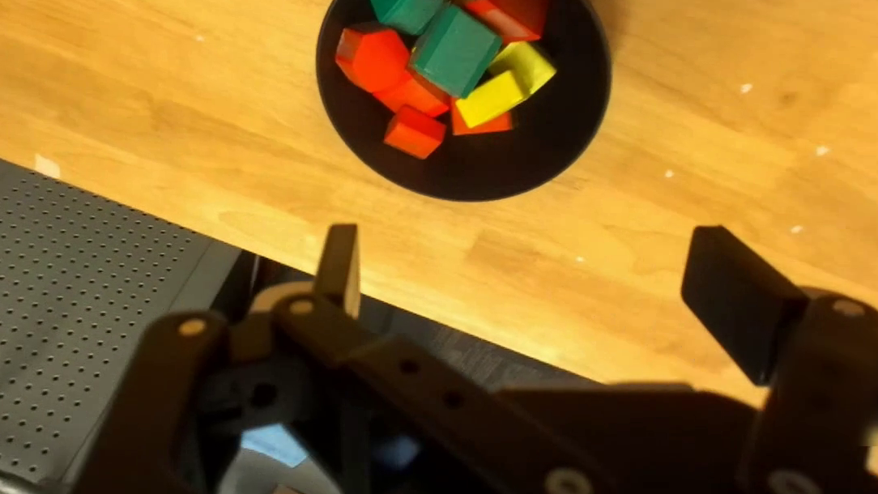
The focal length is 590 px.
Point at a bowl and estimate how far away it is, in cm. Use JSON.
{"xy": [488, 166], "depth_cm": 40.9}
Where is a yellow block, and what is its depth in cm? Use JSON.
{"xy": [499, 93], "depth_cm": 36.6}
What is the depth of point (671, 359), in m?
0.539
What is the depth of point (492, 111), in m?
0.375
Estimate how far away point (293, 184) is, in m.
0.504
